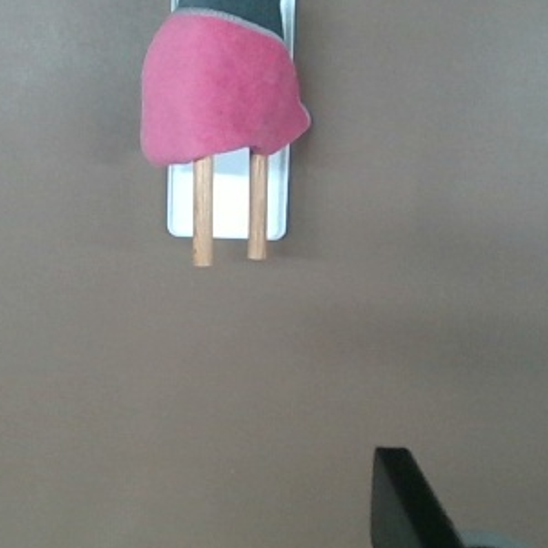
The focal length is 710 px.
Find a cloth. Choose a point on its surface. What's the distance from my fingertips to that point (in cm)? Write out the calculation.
Where the fingertips would meet: at (167, 485), depth ~ 16.4 cm
Cloth: at (219, 82), depth ~ 48.7 cm
Forward = object depth - fingertip depth = 48.7 - 16.4 = 32.3 cm
Right of the fingertips ~ 1.6 cm
Down from the fingertips ~ -15.6 cm
Distance = sqrt(forward**2 + right**2 + down**2) = sqrt(32.3**2 + 1.6**2 + (-15.6)**2) = 35.9 cm
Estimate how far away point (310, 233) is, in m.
0.64
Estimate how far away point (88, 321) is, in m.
0.66
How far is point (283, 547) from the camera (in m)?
0.68
